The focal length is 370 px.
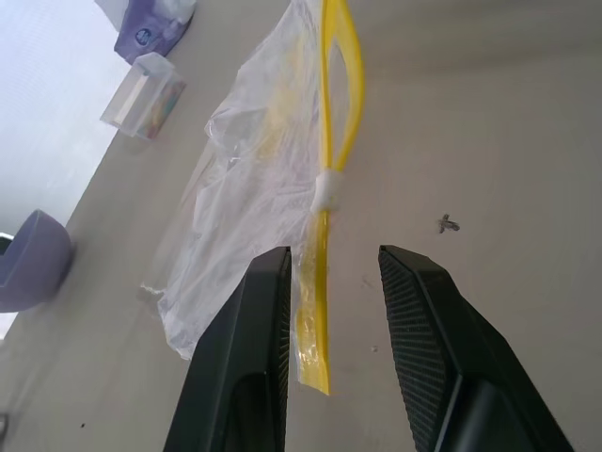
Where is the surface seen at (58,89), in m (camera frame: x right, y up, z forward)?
(-0.514, 0.288, 0.766)

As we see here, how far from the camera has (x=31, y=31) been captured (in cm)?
69.6

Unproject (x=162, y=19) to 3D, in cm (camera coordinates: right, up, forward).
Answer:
(-22.7, 33.0, 58.4)

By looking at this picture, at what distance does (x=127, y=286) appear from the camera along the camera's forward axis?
1.103 feet

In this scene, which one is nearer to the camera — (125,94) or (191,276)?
(191,276)

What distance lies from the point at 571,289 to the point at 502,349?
0.06 metres

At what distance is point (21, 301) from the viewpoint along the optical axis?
444 mm

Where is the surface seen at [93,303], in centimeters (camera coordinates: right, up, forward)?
(-21.7, -7.7, 37.9)

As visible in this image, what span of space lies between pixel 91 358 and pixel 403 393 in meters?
0.33

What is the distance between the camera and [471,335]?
64 mm

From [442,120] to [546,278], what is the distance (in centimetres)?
8.3

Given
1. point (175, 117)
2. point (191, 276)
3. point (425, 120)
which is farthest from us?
point (175, 117)

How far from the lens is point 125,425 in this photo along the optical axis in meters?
0.24

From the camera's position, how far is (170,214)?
0.33 meters

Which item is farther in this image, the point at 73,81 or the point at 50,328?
the point at 73,81

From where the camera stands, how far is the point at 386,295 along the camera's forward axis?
9.9cm

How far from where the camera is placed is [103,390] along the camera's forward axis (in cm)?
28.7

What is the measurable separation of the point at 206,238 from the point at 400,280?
0.17m

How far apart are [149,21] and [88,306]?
1.497 ft

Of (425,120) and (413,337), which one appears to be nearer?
(413,337)

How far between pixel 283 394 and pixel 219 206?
18.6 centimetres

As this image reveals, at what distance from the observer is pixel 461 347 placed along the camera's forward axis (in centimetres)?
6.1

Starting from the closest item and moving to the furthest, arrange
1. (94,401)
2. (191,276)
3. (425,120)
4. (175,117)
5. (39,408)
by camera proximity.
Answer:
(425,120) < (191,276) < (94,401) < (39,408) < (175,117)
